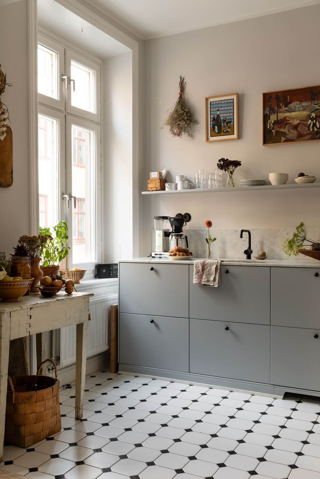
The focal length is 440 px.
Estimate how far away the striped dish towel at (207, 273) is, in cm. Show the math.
Endpoints: (193, 273), (219, 273)
Real size ≈ 20.4 cm
Size in pixels = 219 - 193 = 26 px
Depth = focal length * real size / size in pixels = 440 * 20.4 / 26 = 345.2 cm
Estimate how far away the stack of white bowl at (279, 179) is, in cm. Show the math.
Endpoints: (268, 179), (288, 179)
Real size ≈ 15.7 cm
Size in pixels = 288 - 268 = 20 px
Depth = focal length * real size / size in pixels = 440 * 15.7 / 20 = 345.4 cm
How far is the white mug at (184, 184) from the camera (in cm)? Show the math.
Endpoints: (177, 185), (192, 184)
Real size ≈ 14.0 cm
Size in pixels = sqrt((192 - 177)^2 + (185 - 184)^2) = 15 px
Depth = focal length * real size / size in pixels = 440 * 14.0 / 15 = 410.7 cm
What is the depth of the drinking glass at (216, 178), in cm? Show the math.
Endpoints: (215, 169), (215, 188)
Real size ≈ 16.9 cm
Size in pixels = 188 - 169 = 19 px
Depth = focal length * real size / size in pixels = 440 * 16.9 / 19 = 391.4 cm
